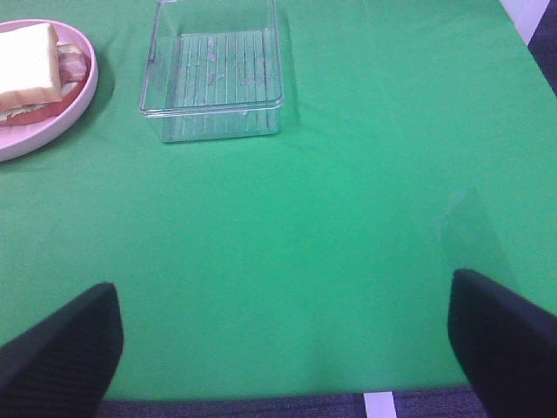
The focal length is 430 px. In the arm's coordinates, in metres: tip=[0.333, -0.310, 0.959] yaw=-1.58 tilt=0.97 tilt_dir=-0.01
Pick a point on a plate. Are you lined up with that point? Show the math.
Plate: pixel (18, 139)
Going straight down, the gripper lands: below the image
Error right in the image: about -0.234 m
Error up in the image: about 0.230 m
Image right, in the arm's axes = (cos(yaw), sin(yaw)) = (cos(-1.58), sin(-1.58)) = (-0.009, -1.000)
Image up, in the arm's axes = (-sin(yaw), cos(yaw)) = (1.000, -0.009)
Move = error right * image right + error up * image up = -0.234 * (-0.009, -1.000) + 0.230 * (1.000, -0.009) = (0.232, 0.232) m
Target = tip + move = (0.333, -0.310) + (0.232, 0.232) = (0.565, -0.078) m
Length of the move = sqrt(0.232^2 + 0.232^2) = 0.328 m
Lined up (within 0.02 m)? 0.328 >= 0.02, so no
